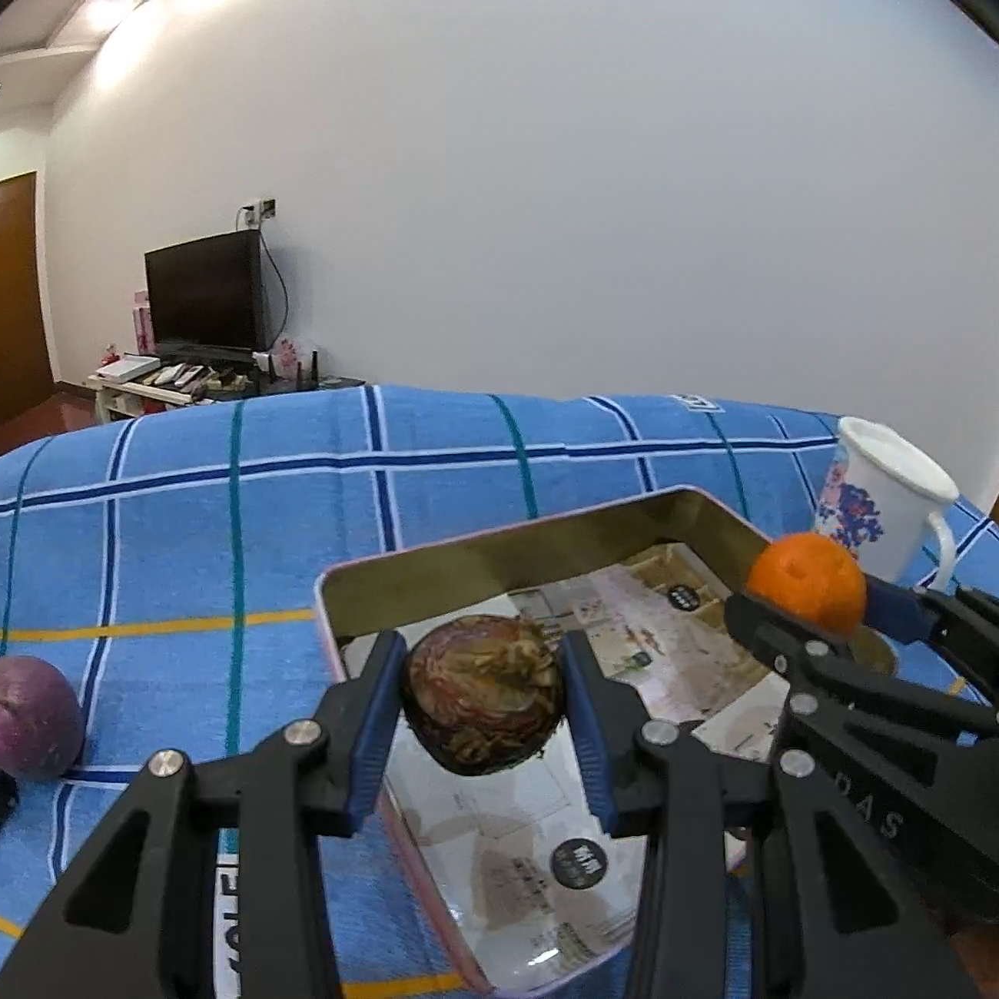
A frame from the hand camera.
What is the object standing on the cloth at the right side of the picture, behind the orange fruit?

It is a white mug with a floral pattern.

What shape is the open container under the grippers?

It is rectangular with rounded corners.

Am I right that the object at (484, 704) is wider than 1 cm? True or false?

true

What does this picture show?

Two black grippers hold round items of produce near an open container on a cloth-covered surface, with a mug nearby and a screen in the background.

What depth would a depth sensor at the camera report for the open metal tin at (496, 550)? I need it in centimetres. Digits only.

19.9

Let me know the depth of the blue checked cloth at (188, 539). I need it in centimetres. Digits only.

20.6

